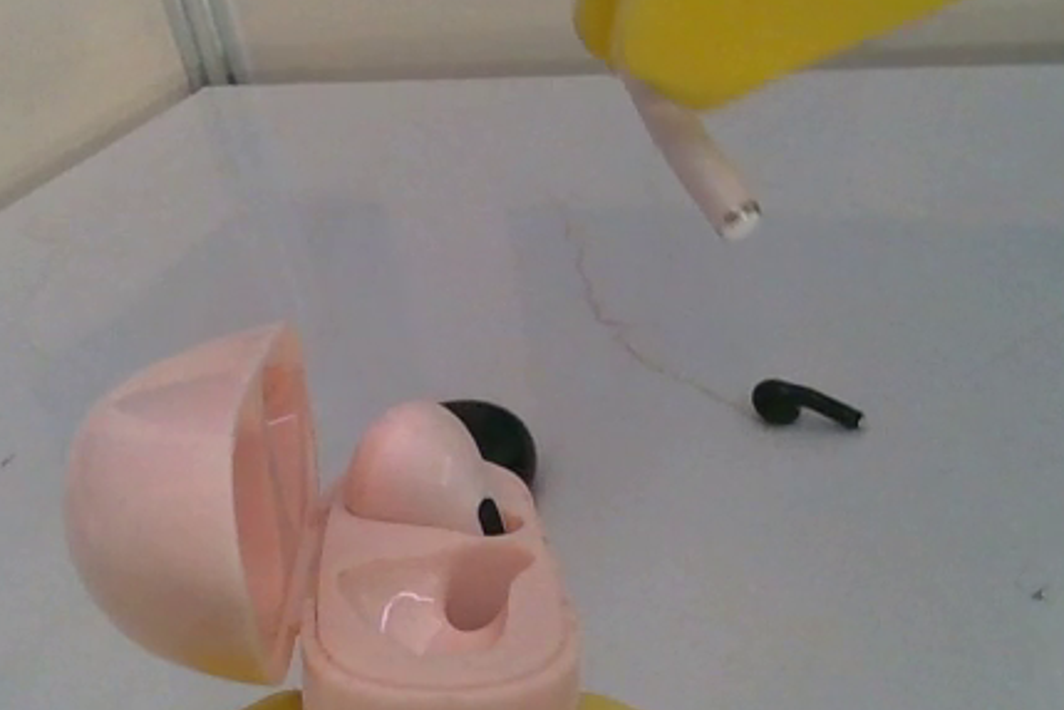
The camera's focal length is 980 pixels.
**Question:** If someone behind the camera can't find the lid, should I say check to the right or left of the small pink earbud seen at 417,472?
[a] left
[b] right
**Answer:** a

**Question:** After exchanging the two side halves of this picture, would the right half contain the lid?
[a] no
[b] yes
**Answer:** b

